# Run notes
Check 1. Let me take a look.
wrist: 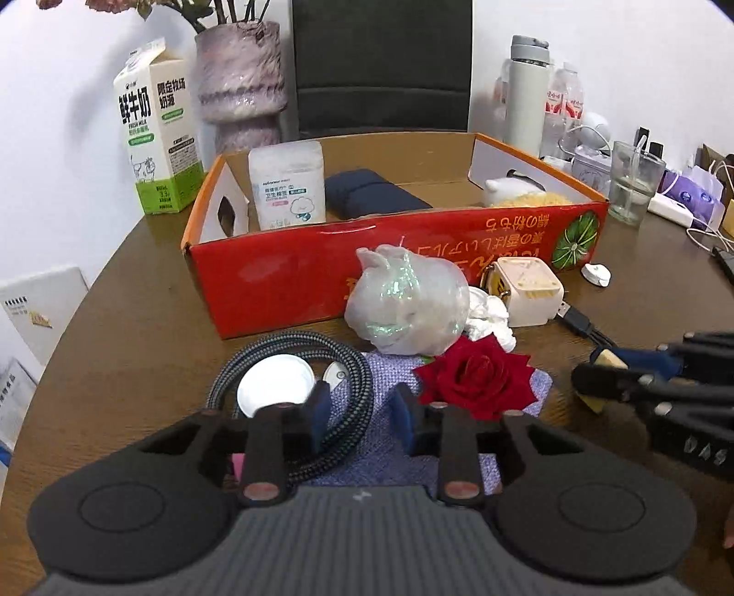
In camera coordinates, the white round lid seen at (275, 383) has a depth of 161 millimeters.
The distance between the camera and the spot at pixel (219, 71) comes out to 341 millimeters.
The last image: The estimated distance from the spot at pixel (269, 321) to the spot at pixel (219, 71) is 368 millimeters.
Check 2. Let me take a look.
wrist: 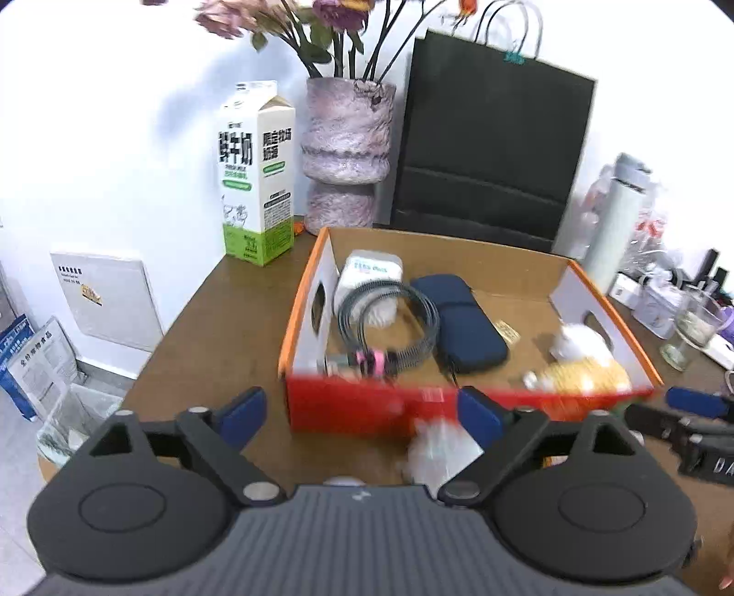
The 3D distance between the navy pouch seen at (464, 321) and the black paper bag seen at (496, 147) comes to 253 millimeters.
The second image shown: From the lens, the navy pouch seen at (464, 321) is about 320 millimeters away.
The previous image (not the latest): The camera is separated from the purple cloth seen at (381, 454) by 142 millimeters.
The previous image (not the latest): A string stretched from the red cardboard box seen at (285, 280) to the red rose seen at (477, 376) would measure 114 millimeters.
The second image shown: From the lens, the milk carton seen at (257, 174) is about 351 millimeters away.
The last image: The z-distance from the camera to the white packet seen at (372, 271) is 358 millimeters.
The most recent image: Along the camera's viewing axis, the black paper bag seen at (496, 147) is 398 millimeters out.
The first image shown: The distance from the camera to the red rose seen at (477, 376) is 149 millimeters.
